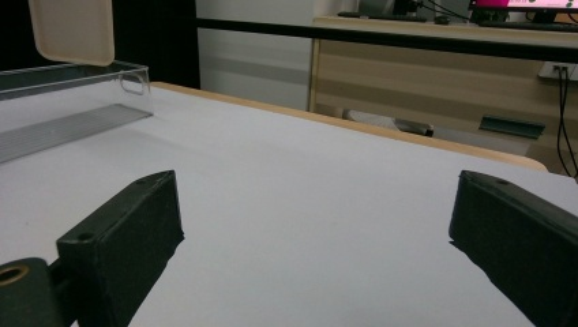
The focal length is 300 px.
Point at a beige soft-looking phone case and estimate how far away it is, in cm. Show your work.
Position in the image: (71, 22)
Edge pixels: (34, 32), (112, 32)
Apparent size = 112 - 34 = 78 px
True size ≈ 8.6 cm
Distance from the camera = focal length · true size / apparent size = 300 · 8.6 / 78 = 33.1 cm
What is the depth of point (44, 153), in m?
0.34
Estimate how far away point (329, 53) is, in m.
1.45
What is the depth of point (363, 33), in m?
1.05
